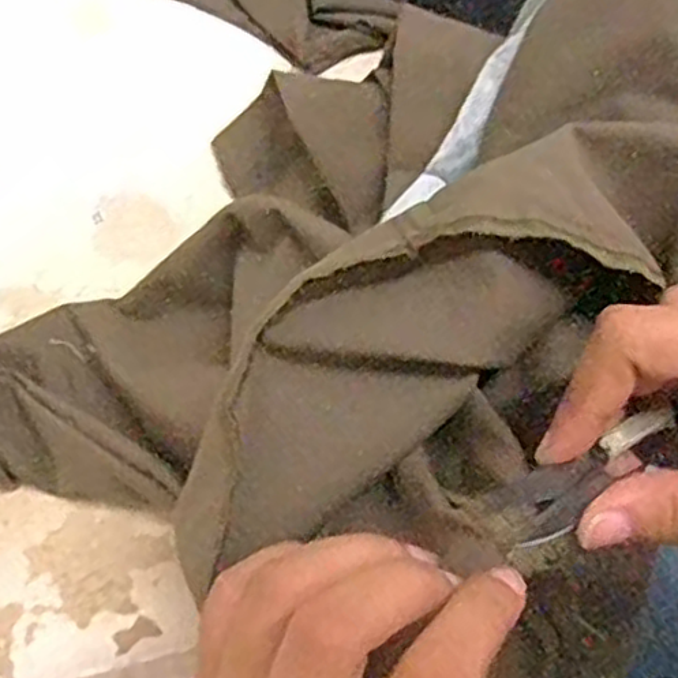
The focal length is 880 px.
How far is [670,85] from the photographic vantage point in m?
0.319

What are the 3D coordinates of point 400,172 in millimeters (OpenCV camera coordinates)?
(27, -70, 370)

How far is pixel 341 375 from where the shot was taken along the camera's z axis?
0.269 m

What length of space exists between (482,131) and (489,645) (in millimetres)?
204

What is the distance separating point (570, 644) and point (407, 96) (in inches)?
12.87

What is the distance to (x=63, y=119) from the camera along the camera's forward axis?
485 mm

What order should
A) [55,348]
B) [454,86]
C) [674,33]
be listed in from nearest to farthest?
[674,33], [454,86], [55,348]

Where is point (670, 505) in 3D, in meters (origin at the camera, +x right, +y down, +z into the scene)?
(0.086, 0.043, 0.223)

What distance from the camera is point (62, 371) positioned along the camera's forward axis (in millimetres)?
395

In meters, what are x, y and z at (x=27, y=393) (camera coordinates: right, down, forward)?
(-0.130, 0.023, 0.382)

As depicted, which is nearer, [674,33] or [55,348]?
[674,33]

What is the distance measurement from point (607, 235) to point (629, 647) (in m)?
0.320

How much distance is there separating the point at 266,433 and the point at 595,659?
33.1 cm

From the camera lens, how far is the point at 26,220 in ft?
1.506

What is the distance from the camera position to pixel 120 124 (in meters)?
0.482

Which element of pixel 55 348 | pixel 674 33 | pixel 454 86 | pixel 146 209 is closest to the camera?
pixel 674 33

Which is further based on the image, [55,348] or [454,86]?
[55,348]

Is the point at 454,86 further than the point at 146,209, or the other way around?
the point at 146,209

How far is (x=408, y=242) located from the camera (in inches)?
9.86

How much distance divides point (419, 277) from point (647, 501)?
0.301 feet

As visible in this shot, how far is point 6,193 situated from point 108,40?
113 millimetres

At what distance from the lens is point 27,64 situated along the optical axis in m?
0.505

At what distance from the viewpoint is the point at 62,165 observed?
1.548 ft
